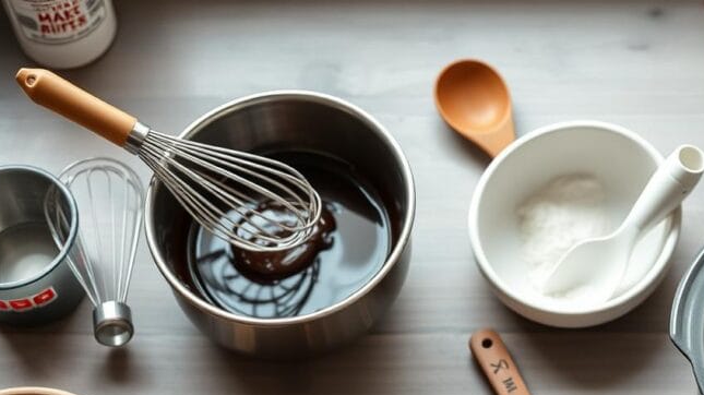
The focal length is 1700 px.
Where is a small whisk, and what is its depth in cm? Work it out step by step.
Position in the image: (198, 171)
Endpoints: (16, 75), (312, 231)
Size in pixels = sqrt((312 - 16)^2 + (231 - 75)^2) = 335 px
Physical size ≈ 22.8 cm
Depth = focal length * physical size / size in pixels = 1700 * 22.8 / 335 = 115.7 cm
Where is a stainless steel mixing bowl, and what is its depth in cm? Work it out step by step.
Position in the image: (290, 135)
Endpoints: (246, 352), (331, 97)
Size in pixels = sqrt((331 - 246)^2 + (352 - 97)^2) = 269 px
Physical size ≈ 18.5 cm
Depth = focal length * physical size / size in pixels = 1700 * 18.5 / 269 = 116.9 cm
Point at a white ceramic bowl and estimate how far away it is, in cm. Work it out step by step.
Position in the image: (531, 177)
Endpoints: (509, 307), (624, 130)
Size in pixels = sqrt((624 - 509)^2 + (307 - 130)^2) = 211 px
Physical size ≈ 15.2 cm
Depth = focal length * physical size / size in pixels = 1700 * 15.2 / 211 = 122.5 cm
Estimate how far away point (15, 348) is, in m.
1.210
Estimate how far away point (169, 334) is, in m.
1.216
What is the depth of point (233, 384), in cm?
119.9
